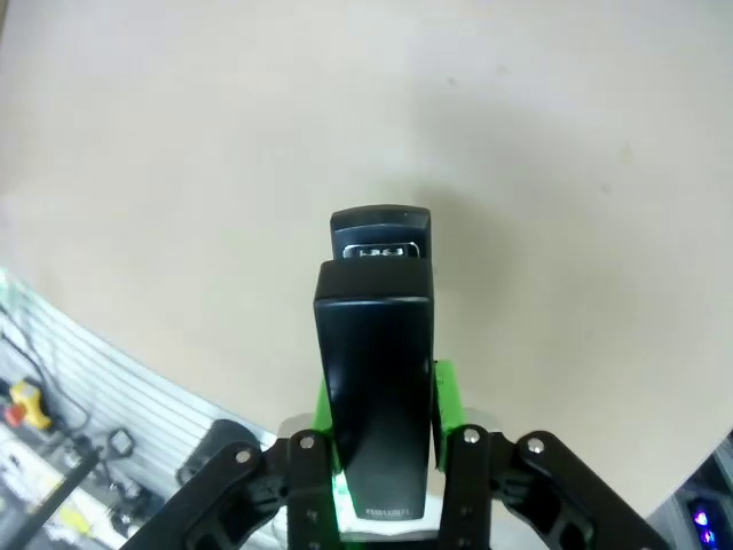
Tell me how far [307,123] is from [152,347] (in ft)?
0.728

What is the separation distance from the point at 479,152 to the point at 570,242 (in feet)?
0.231

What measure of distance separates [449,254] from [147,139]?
0.681 ft

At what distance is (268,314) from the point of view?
0.265 metres

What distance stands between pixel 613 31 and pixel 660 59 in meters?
0.031

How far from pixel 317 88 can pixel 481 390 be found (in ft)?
0.681

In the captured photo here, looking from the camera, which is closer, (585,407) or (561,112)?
(561,112)

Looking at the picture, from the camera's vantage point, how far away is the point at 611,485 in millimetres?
267

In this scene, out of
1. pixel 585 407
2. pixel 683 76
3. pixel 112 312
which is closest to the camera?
pixel 683 76

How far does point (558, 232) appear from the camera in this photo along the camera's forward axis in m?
0.206

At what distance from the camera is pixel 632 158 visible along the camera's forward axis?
7.14 inches

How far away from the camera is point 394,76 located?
0.193 metres

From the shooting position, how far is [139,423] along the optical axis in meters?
0.576

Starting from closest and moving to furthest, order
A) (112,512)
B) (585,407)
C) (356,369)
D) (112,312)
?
(356,369), (585,407), (112,312), (112,512)

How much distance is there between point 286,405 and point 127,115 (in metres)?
0.237

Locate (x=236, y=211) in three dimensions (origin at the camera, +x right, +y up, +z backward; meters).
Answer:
(-0.080, 0.043, -0.241)

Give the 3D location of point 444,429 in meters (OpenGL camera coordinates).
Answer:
(0.021, -0.041, -0.107)

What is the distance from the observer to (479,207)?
0.211 m

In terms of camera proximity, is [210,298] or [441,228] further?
[210,298]

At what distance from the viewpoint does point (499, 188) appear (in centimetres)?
20.5

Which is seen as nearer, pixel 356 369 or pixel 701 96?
pixel 356 369

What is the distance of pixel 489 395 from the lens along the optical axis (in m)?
0.254

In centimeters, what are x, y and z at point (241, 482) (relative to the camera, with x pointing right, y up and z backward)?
(-3.1, -5.0, -9.0)
